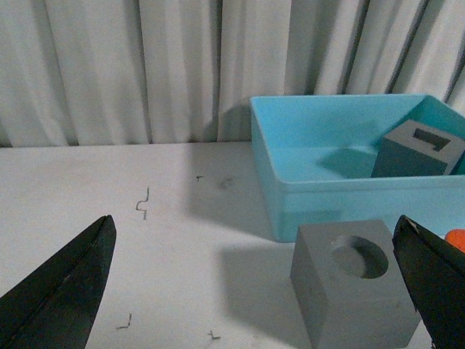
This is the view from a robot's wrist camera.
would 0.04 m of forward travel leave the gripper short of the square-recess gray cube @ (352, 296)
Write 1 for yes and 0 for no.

1

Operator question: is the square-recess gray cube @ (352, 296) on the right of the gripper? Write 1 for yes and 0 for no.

1

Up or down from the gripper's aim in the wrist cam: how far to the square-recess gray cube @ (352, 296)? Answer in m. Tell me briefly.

Offset is 0.171 m down.

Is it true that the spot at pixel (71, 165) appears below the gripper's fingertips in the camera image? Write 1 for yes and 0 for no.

0.

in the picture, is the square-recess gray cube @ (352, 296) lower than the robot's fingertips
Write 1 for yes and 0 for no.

1.

